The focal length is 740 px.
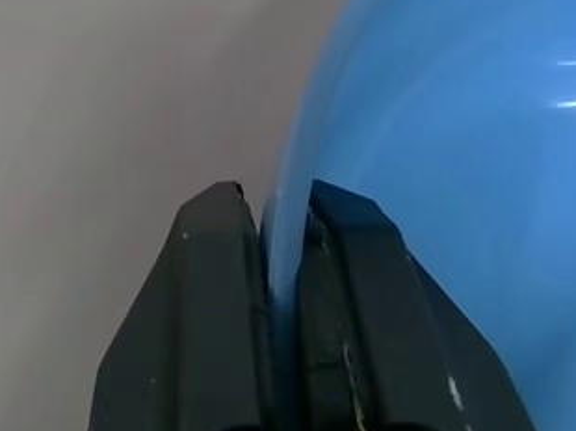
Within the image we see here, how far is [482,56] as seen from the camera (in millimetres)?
122

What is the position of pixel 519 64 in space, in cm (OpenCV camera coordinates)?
(3.8, -2.5, 12.6)

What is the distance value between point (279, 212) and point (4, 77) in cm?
7.9

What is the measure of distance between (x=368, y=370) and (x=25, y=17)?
0.104m

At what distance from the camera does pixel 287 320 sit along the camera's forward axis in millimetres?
73

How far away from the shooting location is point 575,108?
133mm

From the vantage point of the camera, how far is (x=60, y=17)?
136 mm

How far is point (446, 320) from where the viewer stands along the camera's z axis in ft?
0.232

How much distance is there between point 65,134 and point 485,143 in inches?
2.89

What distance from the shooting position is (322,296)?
0.236 ft

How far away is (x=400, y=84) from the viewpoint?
115 mm

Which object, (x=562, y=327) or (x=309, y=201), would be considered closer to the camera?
(x=309, y=201)

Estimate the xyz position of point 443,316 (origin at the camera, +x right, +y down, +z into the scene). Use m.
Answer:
(0.014, 0.009, 0.071)

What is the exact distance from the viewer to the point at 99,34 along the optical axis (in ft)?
0.453

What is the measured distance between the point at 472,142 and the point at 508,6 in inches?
0.89

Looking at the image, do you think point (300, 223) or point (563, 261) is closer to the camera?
point (300, 223)

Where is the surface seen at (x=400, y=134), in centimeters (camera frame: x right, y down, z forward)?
(1.8, -1.3, 11.8)

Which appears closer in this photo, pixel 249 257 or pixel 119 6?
pixel 249 257

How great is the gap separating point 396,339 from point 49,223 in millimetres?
78

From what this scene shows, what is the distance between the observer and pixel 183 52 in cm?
14.2

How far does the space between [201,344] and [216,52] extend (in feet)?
0.301
